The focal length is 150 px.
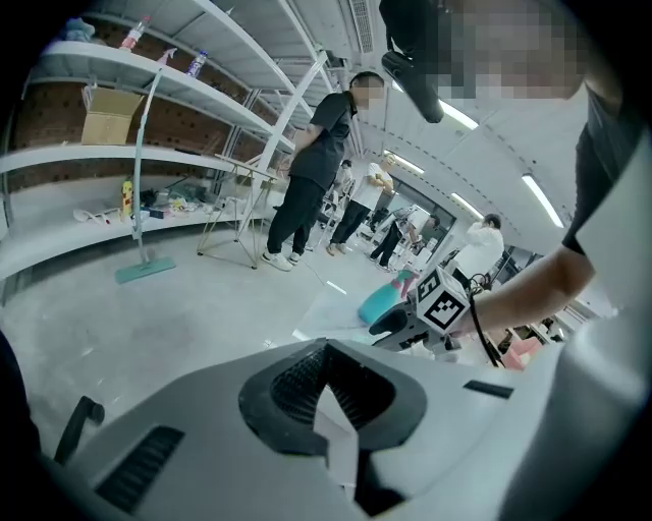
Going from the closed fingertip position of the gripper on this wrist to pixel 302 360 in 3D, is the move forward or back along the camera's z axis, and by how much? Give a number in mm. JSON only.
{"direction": "back", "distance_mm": 34}

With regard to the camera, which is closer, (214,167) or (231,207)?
(214,167)

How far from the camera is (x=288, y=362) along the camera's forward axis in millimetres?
71

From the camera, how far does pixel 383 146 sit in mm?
3783

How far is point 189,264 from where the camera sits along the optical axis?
0.80 m

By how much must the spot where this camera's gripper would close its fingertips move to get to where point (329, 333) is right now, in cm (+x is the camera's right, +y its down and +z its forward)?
(0.4, 10.5, 22.6)

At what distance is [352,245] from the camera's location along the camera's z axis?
3.28 metres

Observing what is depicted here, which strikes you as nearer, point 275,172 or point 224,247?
point 224,247

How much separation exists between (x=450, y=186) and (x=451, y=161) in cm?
128.8

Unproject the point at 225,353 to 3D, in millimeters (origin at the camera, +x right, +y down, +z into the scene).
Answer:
(-415, 376, 530)

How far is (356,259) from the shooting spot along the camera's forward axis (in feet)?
8.19

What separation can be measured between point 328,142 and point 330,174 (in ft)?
0.66

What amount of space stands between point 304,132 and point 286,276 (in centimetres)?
102.2

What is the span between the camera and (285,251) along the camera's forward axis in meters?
1.56

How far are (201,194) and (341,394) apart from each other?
72.40 inches

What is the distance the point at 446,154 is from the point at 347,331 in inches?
167.13

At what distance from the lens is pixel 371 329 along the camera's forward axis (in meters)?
0.33

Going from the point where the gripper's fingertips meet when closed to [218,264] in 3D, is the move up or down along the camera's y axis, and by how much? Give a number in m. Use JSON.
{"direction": "up", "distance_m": 0.058}

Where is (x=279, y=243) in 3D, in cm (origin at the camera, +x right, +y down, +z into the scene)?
(-34.5, -16.2, 115.6)

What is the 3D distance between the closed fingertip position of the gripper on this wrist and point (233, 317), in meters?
0.78

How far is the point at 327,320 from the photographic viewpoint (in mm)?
371

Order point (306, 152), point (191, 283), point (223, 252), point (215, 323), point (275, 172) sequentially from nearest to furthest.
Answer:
point (215, 323) → point (191, 283) → point (306, 152) → point (223, 252) → point (275, 172)

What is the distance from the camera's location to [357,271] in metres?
2.06

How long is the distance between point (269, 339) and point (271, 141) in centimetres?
152.9

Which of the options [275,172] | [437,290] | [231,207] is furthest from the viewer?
[275,172]

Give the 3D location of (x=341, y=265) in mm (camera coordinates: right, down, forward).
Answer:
(226, 6, 1992)

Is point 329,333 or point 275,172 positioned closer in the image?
point 329,333
